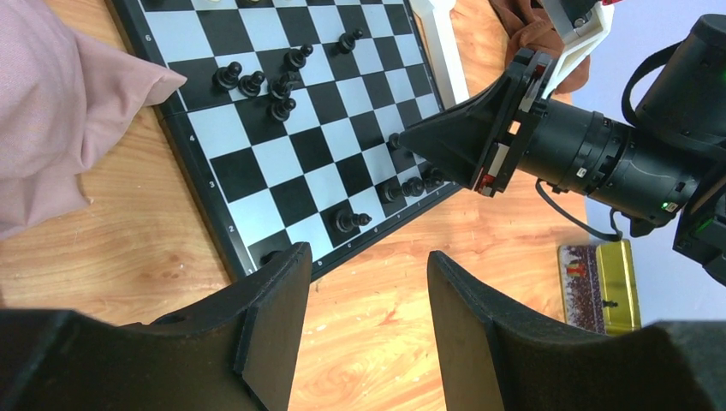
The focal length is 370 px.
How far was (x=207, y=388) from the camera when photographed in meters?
0.059

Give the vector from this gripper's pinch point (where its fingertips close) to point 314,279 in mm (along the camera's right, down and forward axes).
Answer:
(-41, 35, 134)

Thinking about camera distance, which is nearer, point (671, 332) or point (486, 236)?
point (671, 332)

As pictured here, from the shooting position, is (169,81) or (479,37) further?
(479,37)

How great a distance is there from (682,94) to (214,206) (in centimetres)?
29.0

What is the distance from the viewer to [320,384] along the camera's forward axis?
0.967 ft

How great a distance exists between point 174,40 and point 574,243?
25.24 inches

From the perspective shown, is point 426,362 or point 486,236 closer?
point 426,362

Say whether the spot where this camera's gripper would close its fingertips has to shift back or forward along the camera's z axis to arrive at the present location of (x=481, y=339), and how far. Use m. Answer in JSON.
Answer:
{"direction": "back", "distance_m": 0.074}

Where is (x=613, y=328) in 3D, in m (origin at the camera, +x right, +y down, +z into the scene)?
(0.433, 0.211, 0.648)

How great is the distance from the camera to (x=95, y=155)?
0.191 meters

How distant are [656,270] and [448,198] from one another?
50.8cm

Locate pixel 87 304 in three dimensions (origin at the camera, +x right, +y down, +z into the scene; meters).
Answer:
(-0.159, 0.054, 0.207)

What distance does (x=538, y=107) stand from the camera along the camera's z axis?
0.237 meters

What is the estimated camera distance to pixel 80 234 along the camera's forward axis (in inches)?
8.18

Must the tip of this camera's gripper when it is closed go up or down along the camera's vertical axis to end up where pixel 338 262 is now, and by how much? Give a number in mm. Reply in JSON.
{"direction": "down", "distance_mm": 24}

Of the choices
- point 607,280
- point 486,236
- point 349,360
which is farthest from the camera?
point 607,280

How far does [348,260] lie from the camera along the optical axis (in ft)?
1.067

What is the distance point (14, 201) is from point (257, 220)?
125mm

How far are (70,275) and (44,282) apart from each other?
0.036ft

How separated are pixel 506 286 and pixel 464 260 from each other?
93mm

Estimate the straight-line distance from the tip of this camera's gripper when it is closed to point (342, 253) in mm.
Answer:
154

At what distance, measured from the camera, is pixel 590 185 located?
258 millimetres

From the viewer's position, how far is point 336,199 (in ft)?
0.992

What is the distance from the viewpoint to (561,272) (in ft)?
1.906

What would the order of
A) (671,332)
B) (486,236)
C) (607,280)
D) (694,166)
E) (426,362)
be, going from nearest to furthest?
(671,332)
(694,166)
(426,362)
(486,236)
(607,280)

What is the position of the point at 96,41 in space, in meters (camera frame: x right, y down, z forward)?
(-0.148, -0.091, 0.197)
